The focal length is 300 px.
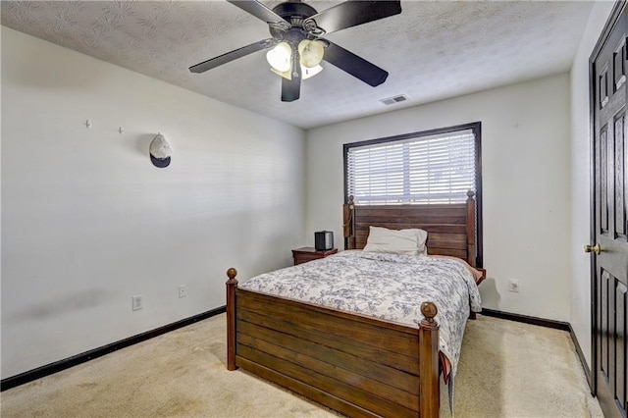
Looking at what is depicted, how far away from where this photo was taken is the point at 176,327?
3.05 m

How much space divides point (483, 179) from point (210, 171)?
3.02 meters

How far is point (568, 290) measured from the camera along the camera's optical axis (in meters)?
2.90

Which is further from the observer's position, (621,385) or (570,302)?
(570,302)

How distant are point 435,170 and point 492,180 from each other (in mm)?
609

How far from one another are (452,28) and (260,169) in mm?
2648

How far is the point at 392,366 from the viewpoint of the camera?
61.2 inches

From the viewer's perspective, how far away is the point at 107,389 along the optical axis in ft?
6.68

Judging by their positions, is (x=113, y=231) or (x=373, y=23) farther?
(x=113, y=231)

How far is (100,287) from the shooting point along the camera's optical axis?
8.28 feet

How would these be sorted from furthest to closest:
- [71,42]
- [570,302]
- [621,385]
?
[570,302]
[71,42]
[621,385]

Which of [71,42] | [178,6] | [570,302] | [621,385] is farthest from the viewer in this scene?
[570,302]

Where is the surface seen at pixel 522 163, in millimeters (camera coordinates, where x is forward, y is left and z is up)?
(3119, -2144, 469)

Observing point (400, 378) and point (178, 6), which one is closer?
point (400, 378)

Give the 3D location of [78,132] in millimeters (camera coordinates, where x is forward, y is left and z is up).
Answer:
(2406, 1872, 603)

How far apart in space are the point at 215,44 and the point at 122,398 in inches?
99.4

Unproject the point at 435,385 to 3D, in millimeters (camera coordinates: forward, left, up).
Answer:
(1433, -572, -832)

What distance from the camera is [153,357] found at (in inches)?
97.2

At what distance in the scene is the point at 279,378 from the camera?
2.01 m

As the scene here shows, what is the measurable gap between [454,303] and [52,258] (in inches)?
115

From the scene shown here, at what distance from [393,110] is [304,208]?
195 centimetres

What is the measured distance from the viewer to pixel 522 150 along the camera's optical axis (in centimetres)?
311

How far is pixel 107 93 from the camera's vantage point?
2.58 meters
